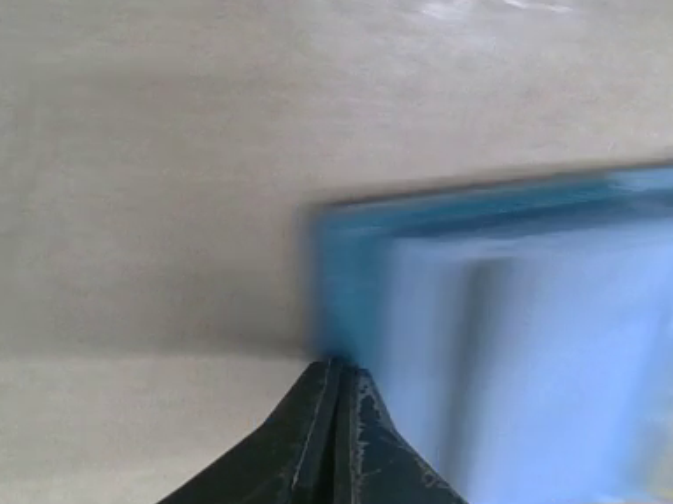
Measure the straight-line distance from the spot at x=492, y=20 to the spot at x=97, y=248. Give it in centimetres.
I'd say 7.5 cm.
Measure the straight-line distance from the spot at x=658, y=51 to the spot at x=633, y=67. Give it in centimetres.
I'd say 0.5 cm.
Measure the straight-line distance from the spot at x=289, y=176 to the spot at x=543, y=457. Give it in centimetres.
I'd say 9.3 cm.
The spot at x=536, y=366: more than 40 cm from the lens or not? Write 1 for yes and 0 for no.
0
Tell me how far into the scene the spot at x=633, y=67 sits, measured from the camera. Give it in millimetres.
125 mm, roughly.
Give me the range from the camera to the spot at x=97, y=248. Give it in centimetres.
The camera is 13.1 cm from the spot at x=97, y=248.
